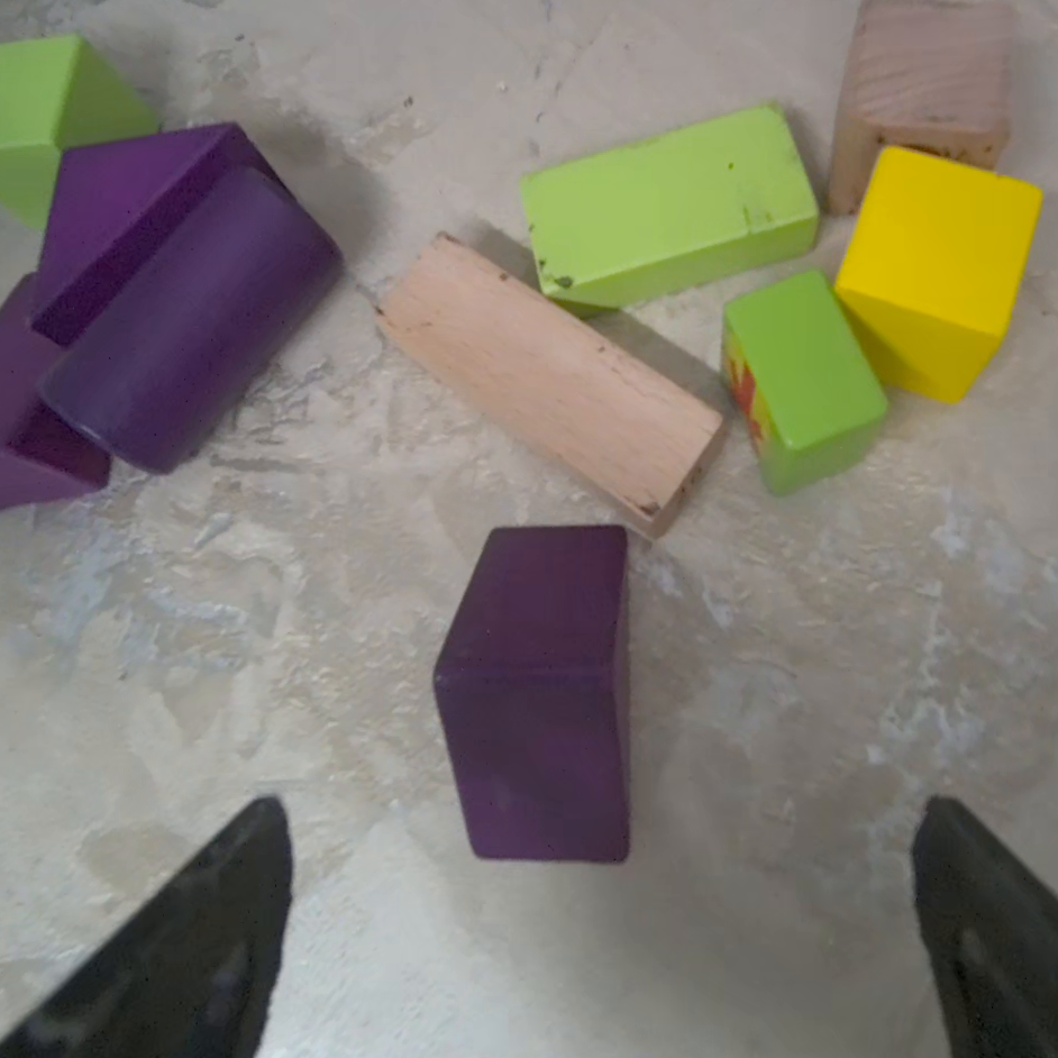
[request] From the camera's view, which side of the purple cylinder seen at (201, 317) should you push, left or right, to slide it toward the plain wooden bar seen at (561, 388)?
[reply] Left
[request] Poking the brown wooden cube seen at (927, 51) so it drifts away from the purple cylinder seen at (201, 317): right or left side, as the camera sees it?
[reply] Left
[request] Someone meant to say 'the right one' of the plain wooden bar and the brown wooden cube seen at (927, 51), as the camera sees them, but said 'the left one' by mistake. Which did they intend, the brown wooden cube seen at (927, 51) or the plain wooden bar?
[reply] The brown wooden cube
